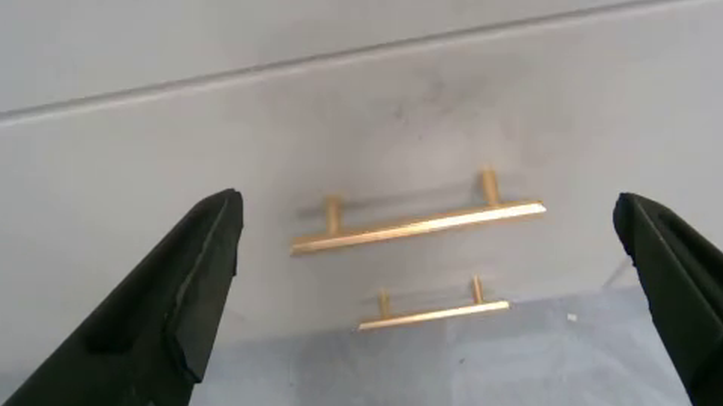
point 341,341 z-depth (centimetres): 73.1
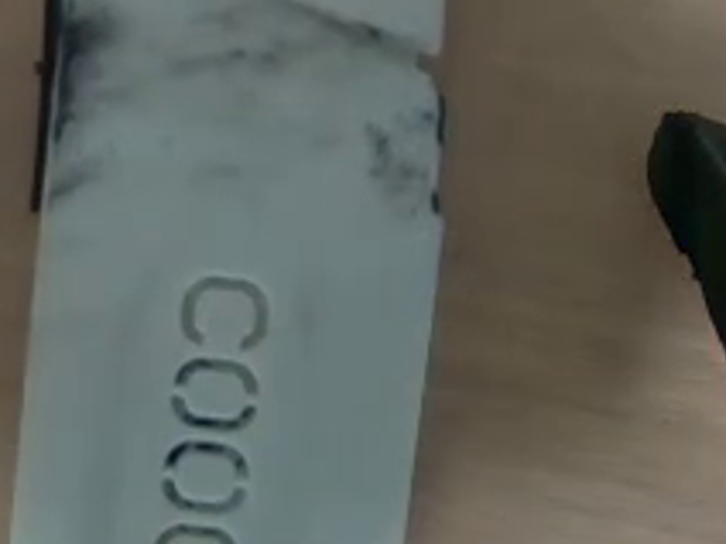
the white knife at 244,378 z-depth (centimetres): 11.6
